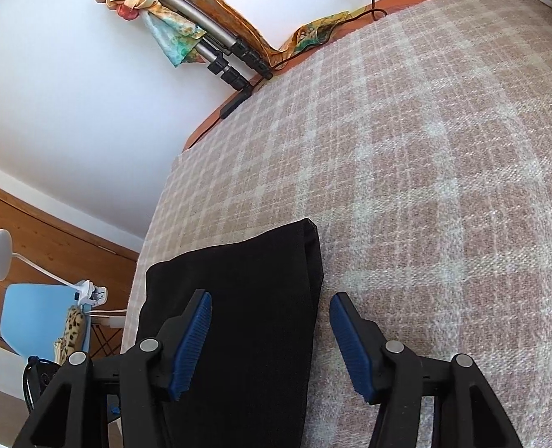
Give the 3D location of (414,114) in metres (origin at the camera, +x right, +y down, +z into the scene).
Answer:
(0.082, -0.065, 0.124)

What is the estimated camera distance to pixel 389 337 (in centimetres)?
9.0

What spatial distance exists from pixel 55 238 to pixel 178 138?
3.868 feet

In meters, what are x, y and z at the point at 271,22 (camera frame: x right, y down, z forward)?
(-0.003, -0.291, 0.281)

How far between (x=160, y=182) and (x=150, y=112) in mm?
337

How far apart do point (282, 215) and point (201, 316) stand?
3.97 inches

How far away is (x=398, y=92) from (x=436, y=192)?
8.3cm

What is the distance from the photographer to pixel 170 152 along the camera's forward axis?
626mm

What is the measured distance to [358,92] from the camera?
6.64 inches

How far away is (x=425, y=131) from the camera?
0.379 ft

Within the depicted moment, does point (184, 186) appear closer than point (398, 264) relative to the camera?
No

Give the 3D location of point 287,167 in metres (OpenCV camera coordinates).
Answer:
(0.009, -0.043, 0.192)

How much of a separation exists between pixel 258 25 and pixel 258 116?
6.51 inches

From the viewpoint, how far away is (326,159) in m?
0.165

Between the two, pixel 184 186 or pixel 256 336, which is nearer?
pixel 256 336

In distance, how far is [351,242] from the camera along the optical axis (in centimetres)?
12.5

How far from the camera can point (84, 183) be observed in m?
0.877

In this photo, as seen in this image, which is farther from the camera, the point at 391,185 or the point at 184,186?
the point at 184,186

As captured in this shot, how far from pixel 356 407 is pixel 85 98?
709mm

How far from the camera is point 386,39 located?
0.169 metres

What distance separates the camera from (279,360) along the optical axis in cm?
10.8

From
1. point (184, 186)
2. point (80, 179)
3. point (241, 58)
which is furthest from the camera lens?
point (80, 179)

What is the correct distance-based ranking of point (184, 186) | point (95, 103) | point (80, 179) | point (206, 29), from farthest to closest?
point (80, 179) > point (95, 103) > point (184, 186) > point (206, 29)
